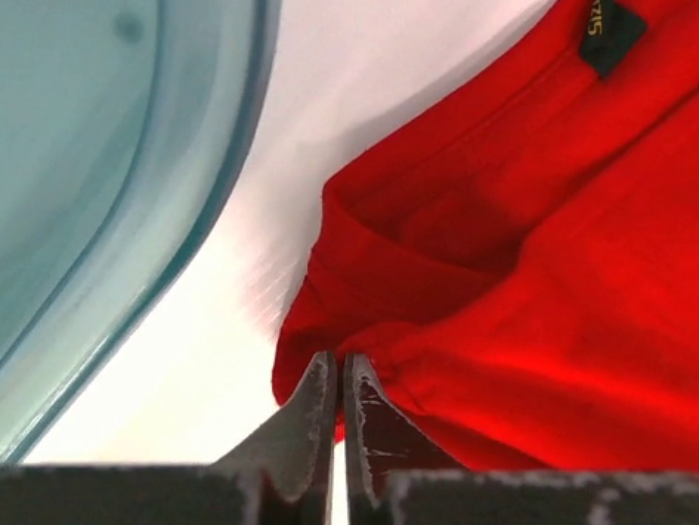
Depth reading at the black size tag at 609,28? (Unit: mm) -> Roughly 151 mm from the viewpoint.
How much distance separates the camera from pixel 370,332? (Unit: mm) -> That's 171 mm.
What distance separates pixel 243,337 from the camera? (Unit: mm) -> Its depth is about 188 mm.
